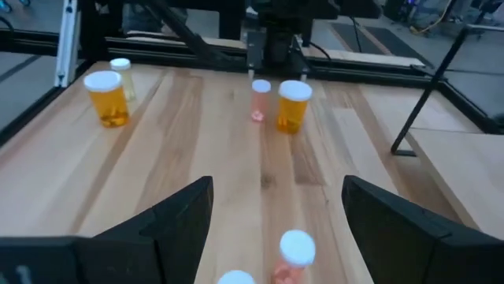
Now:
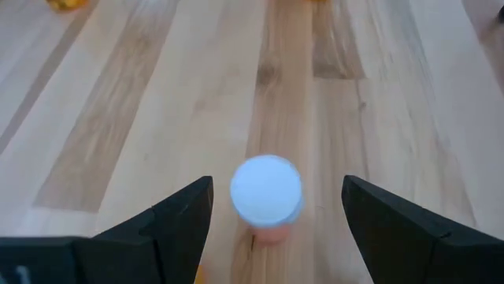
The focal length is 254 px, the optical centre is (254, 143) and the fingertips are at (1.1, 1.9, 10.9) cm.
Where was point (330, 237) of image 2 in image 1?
out of view
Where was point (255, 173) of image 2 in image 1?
[291, 240]
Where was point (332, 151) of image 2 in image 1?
[315, 233]
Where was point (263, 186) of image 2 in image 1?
[297, 246]
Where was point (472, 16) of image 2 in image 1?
[377, 150]
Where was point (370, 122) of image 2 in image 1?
[333, 213]
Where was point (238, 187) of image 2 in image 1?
[285, 247]
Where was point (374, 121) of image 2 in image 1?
[335, 212]
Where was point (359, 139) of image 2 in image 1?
[329, 224]
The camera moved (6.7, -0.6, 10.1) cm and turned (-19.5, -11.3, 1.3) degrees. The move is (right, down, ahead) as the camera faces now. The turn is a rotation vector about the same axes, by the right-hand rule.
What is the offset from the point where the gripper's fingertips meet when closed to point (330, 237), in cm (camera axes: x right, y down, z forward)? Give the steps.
Match in image 1: out of view, so can't triangulate
Estimated depth ~ 13.8 cm
Right of the camera = (x - centre x) * depth / focal length = (330 - 254) * 13.8 / 254 = 4.1 cm
Down from the camera = (y - centre y) * depth / focal length = (237 - 143) * 13.8 / 254 = 5.1 cm
Offset = (right, down, depth) - fingertips = (4.1, 5.1, 13.8) - (1.1, 1.9, 10.9) = (3.0, 3.2, 2.9) cm
Between the fingers? no
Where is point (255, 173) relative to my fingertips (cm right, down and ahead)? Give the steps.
Match in image 1: (291, 240)
Lens distortion: small
With the camera's turn undone = (291, 240) rotated by (19.5, 11.3, -1.3) degrees = (342, 150)
Disparity in x = 342 - 255 = 87 px
Pixels from centre = 342 - 254 = 88 px
Depth = (focal length * move right - pixels from centre * move ahead) / disparity = (254 * 6.7 - 88 * 10.1) / 87 = (1701.8 - 888.8) / 87 = 813 / 87 = 9.3 cm
Right of the camera = (x - centre x) * depth / focal length = (255 - 254) * 9.3 / 254 = 0.0 cm
Down from the camera = (y - centre y) * depth / focal length = (173 - 143) * 9.3 / 254 = 1.1 cm
Offset = (right, down, depth) - fingertips = (0.0, 1.1, 9.3) - (1.1, 1.9, 10.9) = (-1.1, -0.8, -1.6) cm
Between the fingers? maybe
